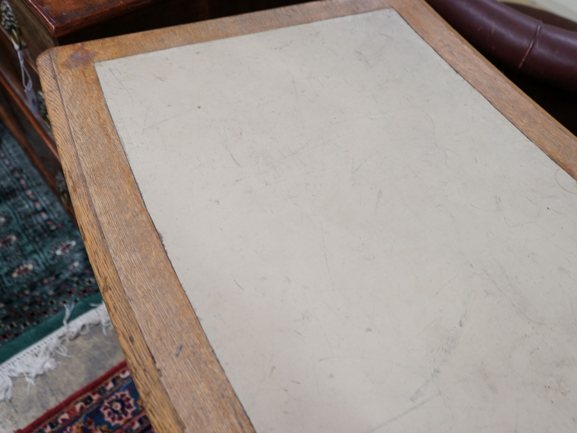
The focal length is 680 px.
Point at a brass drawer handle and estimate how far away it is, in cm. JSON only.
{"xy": [10, 23], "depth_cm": 103.8}
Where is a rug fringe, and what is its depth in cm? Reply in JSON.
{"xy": [24, 365], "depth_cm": 116.9}
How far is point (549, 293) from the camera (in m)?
0.687
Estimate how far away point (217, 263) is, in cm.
68.3
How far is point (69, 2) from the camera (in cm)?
90.6
